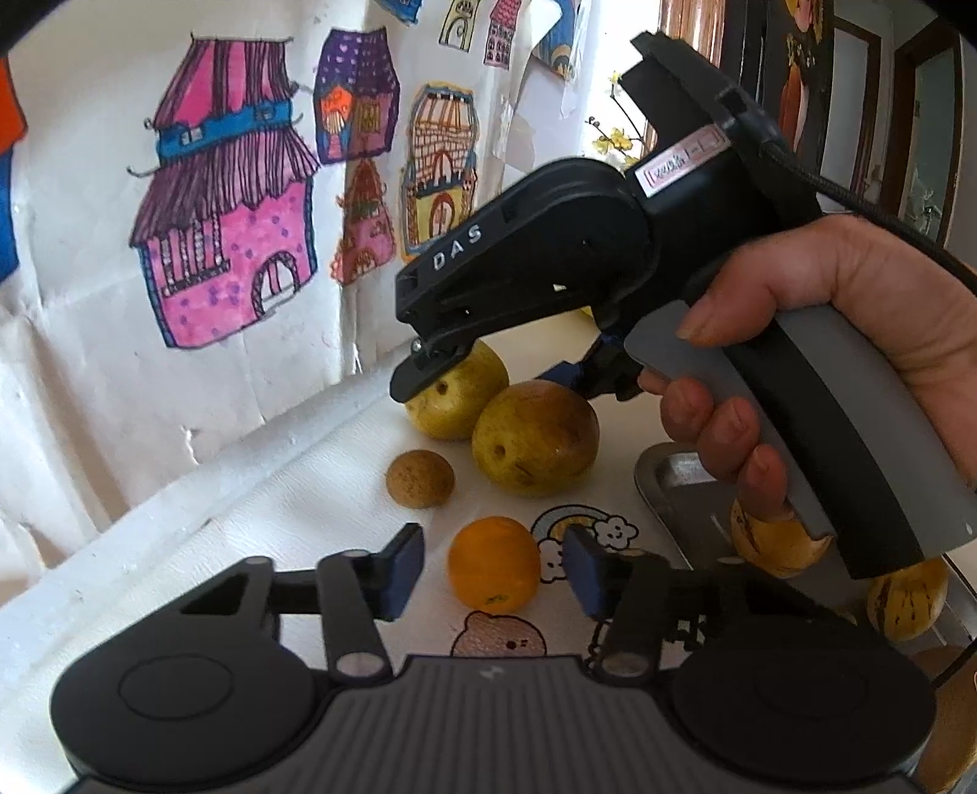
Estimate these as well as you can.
- Would someone who claims the metal tray at (693, 506) lies right of the image centre be mistaken?
- No
- Scanning sideways across the image, starting from which edge, left or right, would the metal tray at (693, 506) turn up later?
- Left
